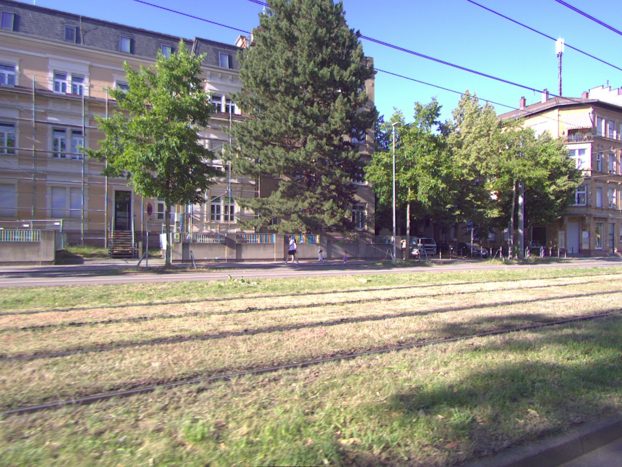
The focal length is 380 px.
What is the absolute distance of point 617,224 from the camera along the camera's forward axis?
1809 inches

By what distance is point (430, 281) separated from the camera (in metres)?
11.6

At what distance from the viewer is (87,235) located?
2856cm

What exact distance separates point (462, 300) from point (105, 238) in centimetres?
2850

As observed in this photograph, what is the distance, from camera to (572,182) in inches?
1513

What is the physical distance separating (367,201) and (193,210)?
17795mm

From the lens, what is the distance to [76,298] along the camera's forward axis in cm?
787

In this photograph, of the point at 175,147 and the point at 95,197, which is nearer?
the point at 175,147

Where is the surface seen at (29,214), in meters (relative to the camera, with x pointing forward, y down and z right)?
(26.92, -1.32, -20.55)

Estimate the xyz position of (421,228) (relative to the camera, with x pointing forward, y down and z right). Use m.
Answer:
(61.35, -0.78, 17.29)

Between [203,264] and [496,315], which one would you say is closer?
[496,315]

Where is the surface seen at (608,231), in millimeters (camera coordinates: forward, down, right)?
(45021, -161, 33477)

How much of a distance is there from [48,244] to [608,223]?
54.0m

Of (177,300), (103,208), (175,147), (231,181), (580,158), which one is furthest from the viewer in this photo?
(580,158)

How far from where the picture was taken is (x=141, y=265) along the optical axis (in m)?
18.3

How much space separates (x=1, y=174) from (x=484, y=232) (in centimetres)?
4764

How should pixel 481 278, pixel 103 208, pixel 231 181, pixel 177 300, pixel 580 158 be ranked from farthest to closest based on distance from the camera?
1. pixel 580 158
2. pixel 231 181
3. pixel 103 208
4. pixel 481 278
5. pixel 177 300

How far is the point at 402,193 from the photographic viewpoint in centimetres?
2591

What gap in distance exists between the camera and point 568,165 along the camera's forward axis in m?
38.0

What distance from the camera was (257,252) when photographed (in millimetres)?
25648

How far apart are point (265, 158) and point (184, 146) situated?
10373 mm

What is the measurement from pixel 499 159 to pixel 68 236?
1292 inches

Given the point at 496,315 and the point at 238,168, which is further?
the point at 238,168
